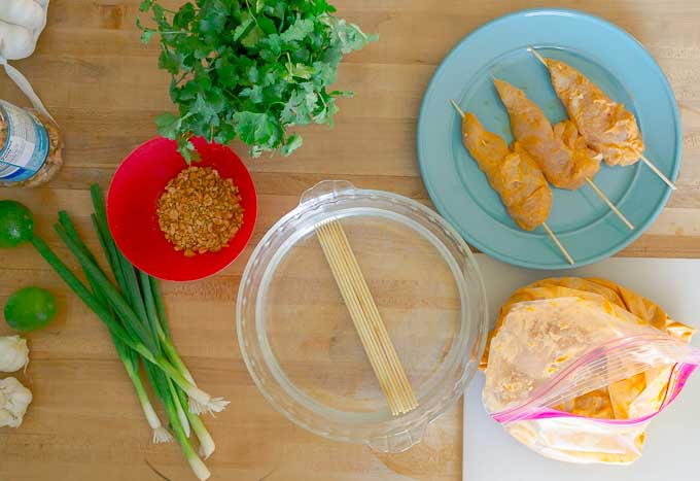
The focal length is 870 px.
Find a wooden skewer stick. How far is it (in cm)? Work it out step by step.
Pixel: (545, 225)
Opposite edges: (450, 99), (573, 264)
Size in pixels = √((573 − 450)² + (264 − 99)²) = 206 px
Real size ≈ 20.0 cm
Distance = focal length × real size / size in pixels = 870 × 20.0 / 206 = 84.5 cm
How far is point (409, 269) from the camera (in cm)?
88.2
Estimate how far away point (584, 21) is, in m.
0.862
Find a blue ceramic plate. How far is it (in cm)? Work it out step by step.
Pixel: (533, 77)
Opposite edges: (465, 38), (634, 238)
Size in pixels = √((634 − 465)² + (238 − 38)²) = 262 px
Real size ≈ 26.0 cm
Distance = focal length × real size / size in pixels = 870 × 26.0 / 262 = 86.3 cm
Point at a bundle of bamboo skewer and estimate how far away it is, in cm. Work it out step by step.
Pixel: (365, 317)
Opposite edges: (324, 222), (407, 412)
Size in pixels = √((407 − 324)² + (412 − 222)²) = 207 px
Real size ≈ 20.5 cm
Distance = focal length × real size / size in pixels = 870 × 20.5 / 207 = 86.2 cm
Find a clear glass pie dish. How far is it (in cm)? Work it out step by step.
Pixel: (323, 328)
Opposite edges: (338, 439), (385, 192)
Size in pixels = √((385 − 338)² + (439 − 192)²) = 251 px
Real size ≈ 25.3 cm
Distance = focal length × real size / size in pixels = 870 × 25.3 / 251 = 87.7 cm
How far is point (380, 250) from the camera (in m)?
0.883
